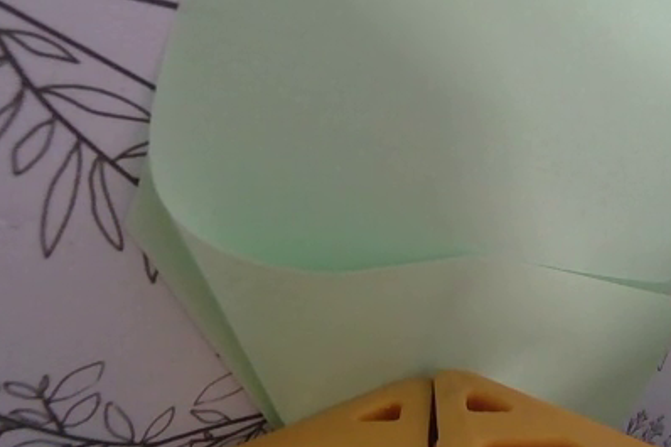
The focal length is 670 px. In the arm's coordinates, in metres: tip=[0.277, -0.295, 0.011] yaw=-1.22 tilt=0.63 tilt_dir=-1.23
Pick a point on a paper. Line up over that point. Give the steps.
Paper: at (528, 7)
Spot straight below the gripper: (426, 399)
Gap right in the image ≈ 0.015 m
Gap up in the image ≈ 0.054 m
Image right, in the arm's axes = (cos(yaw), sin(yaw)) = (cos(-1.22), sin(-1.22)) = (0.344, -0.939)
Image up, in the arm's axes = (-sin(yaw), cos(yaw)) = (0.939, 0.344)
Move = gap right * image right + gap up * image up = 0.015 * (0.344, -0.939) + 0.054 * (0.939, 0.344) = (0.056, 0.004) m
Goal = tip + move = (0.277, -0.295) + (0.056, 0.004) = (0.333, -0.291) m
Distance to move = sqrt(0.056^2 + 0.004^2) = 0.056 m
Lined up already (within 0.02 m)? 0.056 >= 0.02, so no
